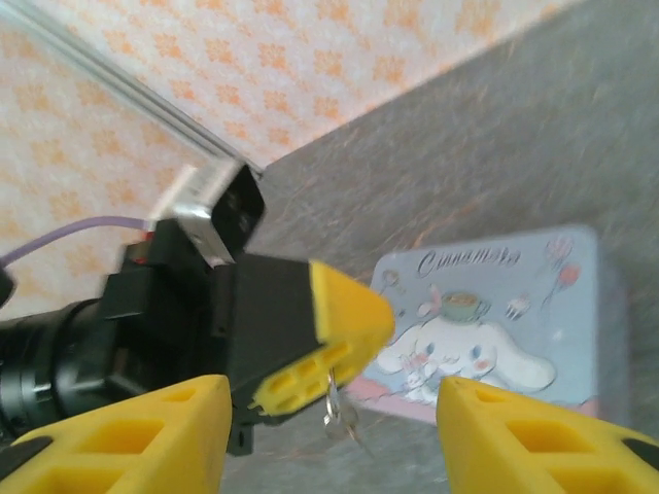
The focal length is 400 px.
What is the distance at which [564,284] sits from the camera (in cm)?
23.4

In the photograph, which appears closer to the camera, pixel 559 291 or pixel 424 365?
pixel 559 291

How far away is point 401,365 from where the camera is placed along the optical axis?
29.1 centimetres

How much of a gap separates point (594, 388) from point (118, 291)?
221 millimetres

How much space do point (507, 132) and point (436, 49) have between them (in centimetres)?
20.5

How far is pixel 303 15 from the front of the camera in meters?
0.567

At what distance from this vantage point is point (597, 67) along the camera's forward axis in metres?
0.383

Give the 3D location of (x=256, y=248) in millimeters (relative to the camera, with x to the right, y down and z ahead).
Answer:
(-138, 9, 724)

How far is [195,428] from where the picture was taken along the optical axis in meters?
0.072

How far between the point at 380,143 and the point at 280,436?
41.5 centimetres

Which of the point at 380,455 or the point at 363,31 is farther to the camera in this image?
the point at 363,31

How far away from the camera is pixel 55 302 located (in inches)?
25.21

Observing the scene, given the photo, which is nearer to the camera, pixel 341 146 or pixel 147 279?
pixel 147 279

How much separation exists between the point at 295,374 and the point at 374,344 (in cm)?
3.4

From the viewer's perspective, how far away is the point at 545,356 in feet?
0.735

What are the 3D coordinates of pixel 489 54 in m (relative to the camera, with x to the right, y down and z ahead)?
(0.200, -0.244, 0.513)

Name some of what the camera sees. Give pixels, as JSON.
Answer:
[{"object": "key", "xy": [338, 412]}]

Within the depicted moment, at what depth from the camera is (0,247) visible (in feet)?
1.992
